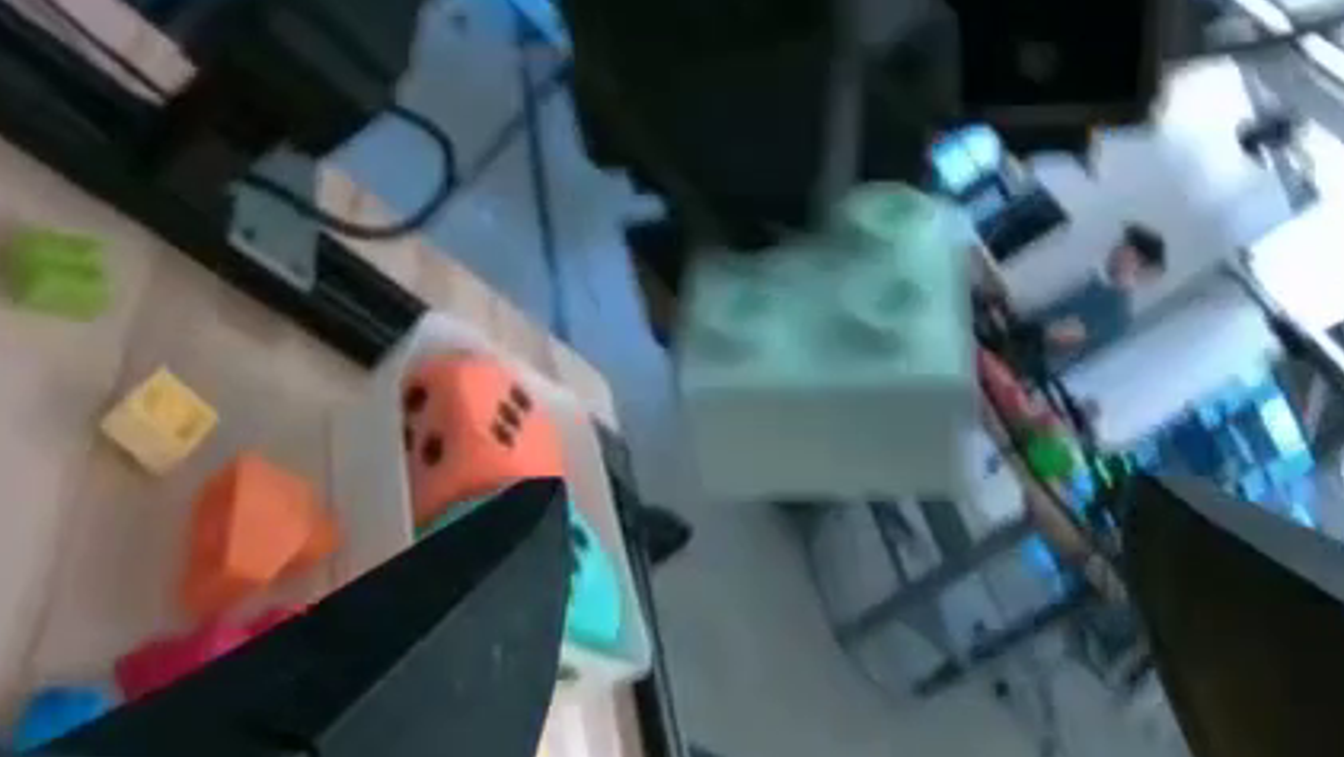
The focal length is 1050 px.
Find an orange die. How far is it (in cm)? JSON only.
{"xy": [477, 423], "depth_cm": 53.0}
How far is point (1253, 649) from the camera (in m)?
0.09
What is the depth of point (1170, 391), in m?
4.16
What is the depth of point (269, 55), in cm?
48.4
